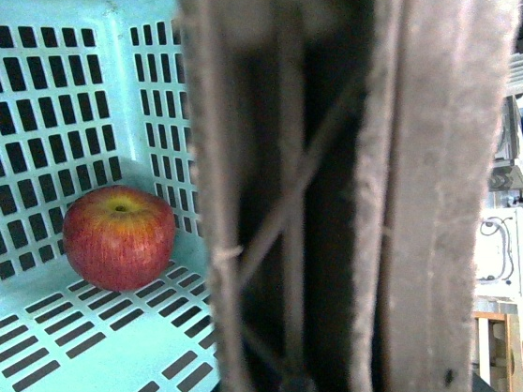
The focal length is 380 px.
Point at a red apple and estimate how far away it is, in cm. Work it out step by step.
Position in the image: (118, 236)
Opposite edges: (103, 288), (131, 187)
Size in pixels = √((131 − 103)² + (288 − 187)²) = 105 px
Physical size ≈ 7.4 cm
Distance = focal length × physical size ÷ size in pixels = 380 × 7.4 ÷ 105 = 26.8 cm
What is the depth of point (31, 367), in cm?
22.6
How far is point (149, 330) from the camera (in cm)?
25.4
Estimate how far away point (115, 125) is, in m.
0.294
